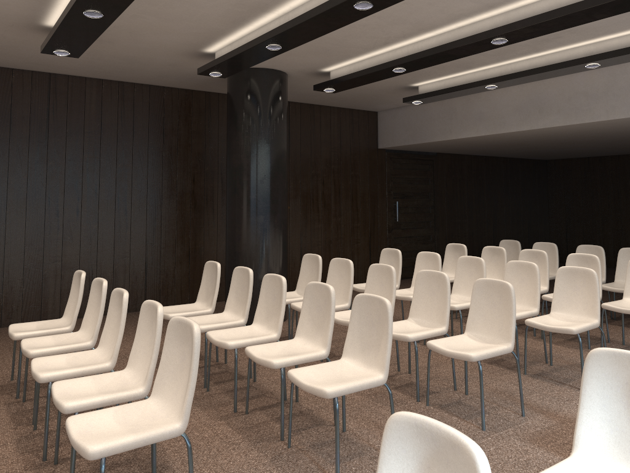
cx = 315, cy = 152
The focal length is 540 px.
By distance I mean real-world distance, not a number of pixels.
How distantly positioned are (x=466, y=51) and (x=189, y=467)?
4.20m

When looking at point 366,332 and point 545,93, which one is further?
point 545,93

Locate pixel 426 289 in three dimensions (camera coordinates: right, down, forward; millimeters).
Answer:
(951, 1168, 4615)

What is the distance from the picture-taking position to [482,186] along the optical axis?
11711mm

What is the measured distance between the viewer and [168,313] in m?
4.98

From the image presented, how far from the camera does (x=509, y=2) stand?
4.56 metres

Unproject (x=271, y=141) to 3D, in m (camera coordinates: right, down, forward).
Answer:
(-0.55, -0.14, 6.72)

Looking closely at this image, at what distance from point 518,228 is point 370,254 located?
4.47 m

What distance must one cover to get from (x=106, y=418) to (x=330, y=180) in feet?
22.9

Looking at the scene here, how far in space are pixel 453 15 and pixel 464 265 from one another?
8.64 ft

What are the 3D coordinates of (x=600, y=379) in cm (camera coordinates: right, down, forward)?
(115, 91, 217)

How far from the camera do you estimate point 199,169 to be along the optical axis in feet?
26.3

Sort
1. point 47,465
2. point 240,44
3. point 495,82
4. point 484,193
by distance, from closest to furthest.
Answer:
point 47,465, point 240,44, point 495,82, point 484,193

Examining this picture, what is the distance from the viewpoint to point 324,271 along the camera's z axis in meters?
9.17

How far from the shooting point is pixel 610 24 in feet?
16.9

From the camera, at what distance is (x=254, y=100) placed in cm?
671

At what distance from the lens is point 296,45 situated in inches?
197

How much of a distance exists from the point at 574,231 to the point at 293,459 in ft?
36.8

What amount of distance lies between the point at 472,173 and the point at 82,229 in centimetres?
786

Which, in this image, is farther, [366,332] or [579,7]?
[579,7]

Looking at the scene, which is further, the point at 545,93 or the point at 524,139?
the point at 524,139

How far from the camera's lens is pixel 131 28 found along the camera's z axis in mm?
5186

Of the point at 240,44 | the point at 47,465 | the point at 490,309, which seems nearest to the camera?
the point at 47,465
